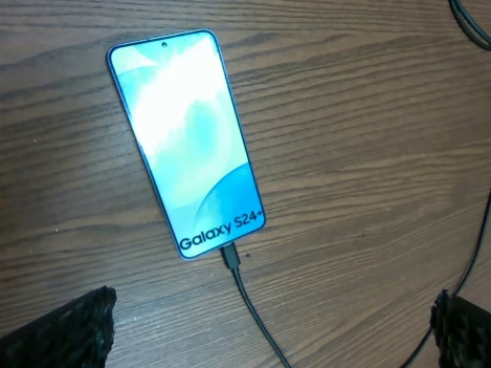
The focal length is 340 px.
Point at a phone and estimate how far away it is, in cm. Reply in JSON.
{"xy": [168, 68], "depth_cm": 23.0}
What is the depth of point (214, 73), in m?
0.24
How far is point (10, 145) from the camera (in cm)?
20.5
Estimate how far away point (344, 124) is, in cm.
31.6
